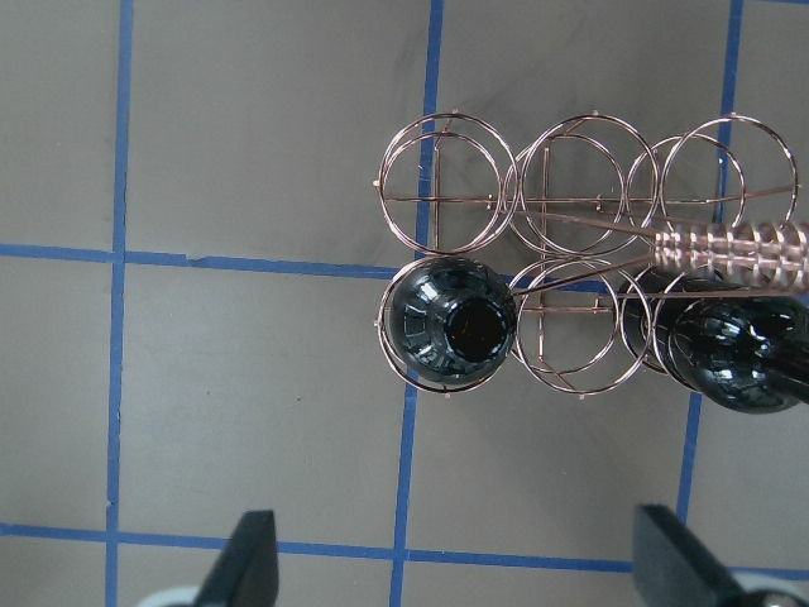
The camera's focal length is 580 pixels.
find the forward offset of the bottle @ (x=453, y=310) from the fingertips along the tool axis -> About 7.1 cm
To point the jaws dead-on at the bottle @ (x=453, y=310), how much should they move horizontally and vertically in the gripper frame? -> Right by 0.5 cm, up by 5.0 cm
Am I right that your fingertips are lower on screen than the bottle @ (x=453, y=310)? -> Yes
